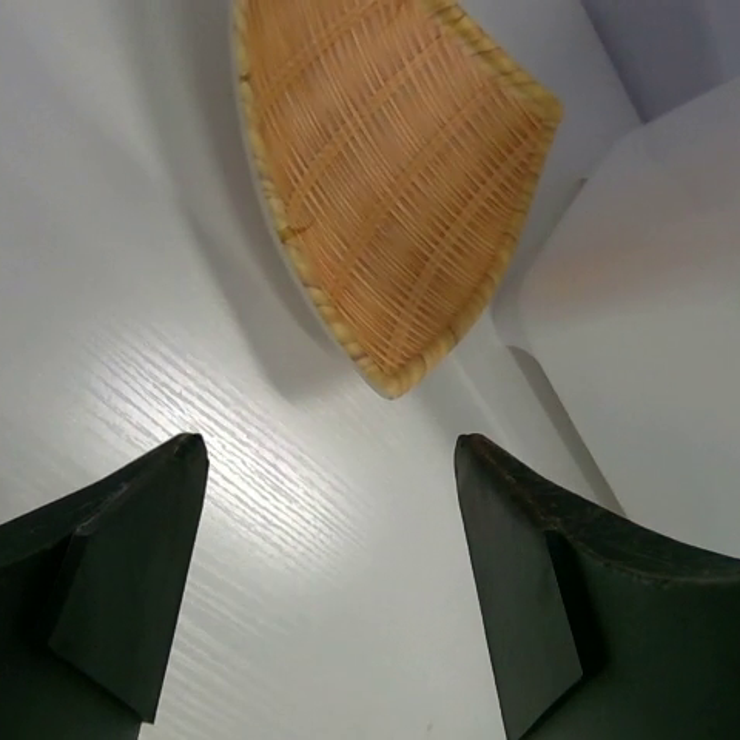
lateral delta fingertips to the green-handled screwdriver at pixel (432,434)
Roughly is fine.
The camera can't see the green-handled screwdriver from here.

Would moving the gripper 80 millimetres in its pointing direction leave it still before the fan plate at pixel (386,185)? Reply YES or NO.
YES.

